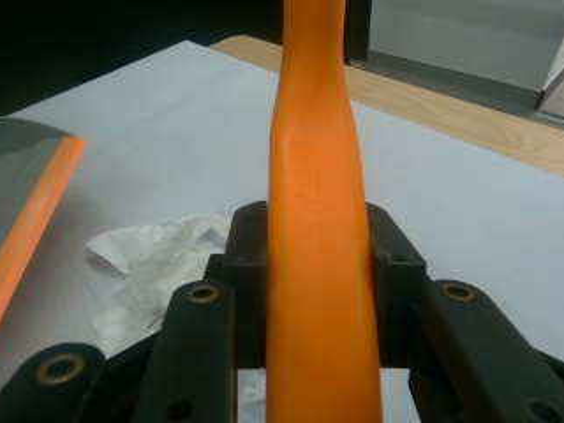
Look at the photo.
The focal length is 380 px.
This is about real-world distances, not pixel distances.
Operator: How far from pixel x=117, y=207 is pixel x=450, y=286?
Robot: 29 cm.
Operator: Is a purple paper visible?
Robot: Nope.
Operator: What's the camera depth reading for pixel x=430, y=177?
Robot: 30 cm.
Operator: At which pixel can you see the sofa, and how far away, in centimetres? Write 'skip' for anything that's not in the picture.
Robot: skip
Operator: Locate the paper and estimate the distance from the camera (centimetres). Write 'skip' for anything that's not in the picture.
Robot: x=155, y=254, 20 cm
